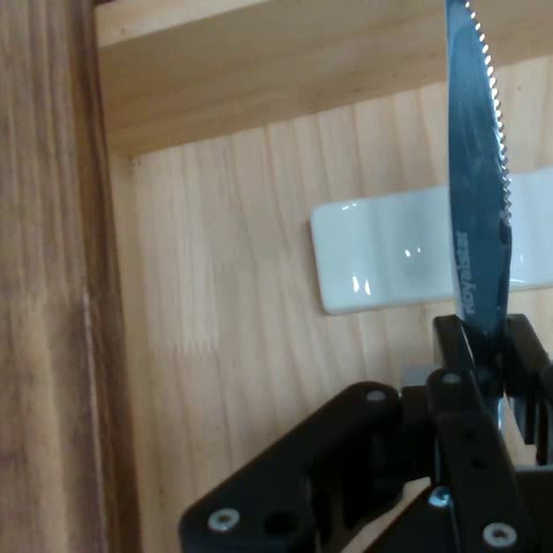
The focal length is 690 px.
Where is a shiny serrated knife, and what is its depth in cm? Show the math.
Position in the image: (477, 161)
Edges: (449, 169), (506, 167)
Span in the image = sqrt((506 - 449)^2 + (169 - 167)^2) = 57 px
Real span ≈ 1.5 cm
Depth = focal length * real span / span in the image = 690 * 1.5 / 57 = 18.2 cm
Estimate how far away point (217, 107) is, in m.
0.280
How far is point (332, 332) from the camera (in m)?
0.284
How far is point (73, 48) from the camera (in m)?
0.208
